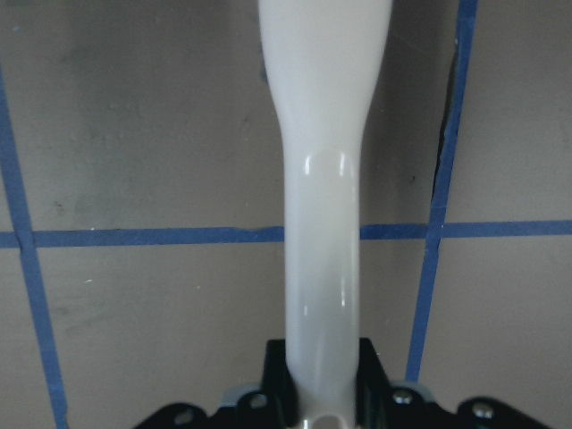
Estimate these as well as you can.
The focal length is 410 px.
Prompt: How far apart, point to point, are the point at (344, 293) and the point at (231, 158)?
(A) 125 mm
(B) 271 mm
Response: A

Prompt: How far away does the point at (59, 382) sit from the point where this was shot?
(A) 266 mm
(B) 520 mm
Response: A

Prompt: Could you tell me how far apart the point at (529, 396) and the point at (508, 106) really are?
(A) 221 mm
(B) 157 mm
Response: A

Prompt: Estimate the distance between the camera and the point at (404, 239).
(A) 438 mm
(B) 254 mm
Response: B

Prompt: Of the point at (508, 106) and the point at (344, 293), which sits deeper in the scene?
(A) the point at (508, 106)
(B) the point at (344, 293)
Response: A

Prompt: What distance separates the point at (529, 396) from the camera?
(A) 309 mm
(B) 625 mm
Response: A

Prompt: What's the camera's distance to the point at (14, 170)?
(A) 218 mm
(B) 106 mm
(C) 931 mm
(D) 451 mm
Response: A

